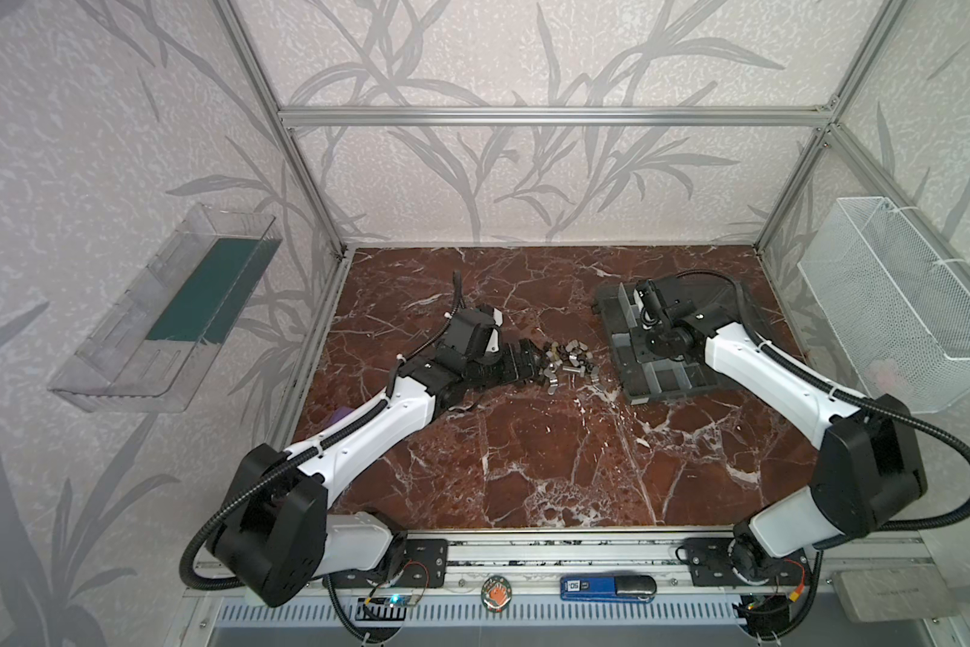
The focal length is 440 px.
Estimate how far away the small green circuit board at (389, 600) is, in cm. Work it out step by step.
Physical size ≈ 10.5 cm
Edge pixels: (356, 600), (422, 600)
Size in the image = 422 - 356 = 66 px
Depth = focal length · physical size / size in the image = 440 · 10.5 / 66 = 70.0 cm
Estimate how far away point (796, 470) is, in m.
0.864
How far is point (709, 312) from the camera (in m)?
0.630
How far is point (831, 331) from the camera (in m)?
0.830
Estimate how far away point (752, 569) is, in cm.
66.5
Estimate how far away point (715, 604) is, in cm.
72.0
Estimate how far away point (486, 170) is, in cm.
110.1
